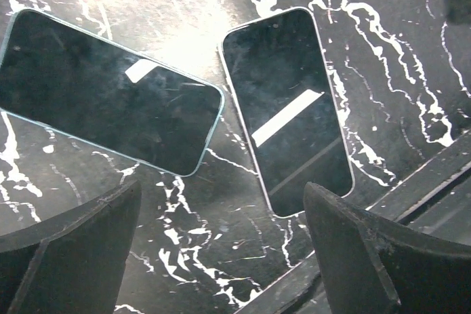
the phone near <76, 85> observed depth: 20.5 cm
the phone near <76, 85> width (real): 7.3 cm
the phone near <76, 85> longest dimension: 15.3 cm
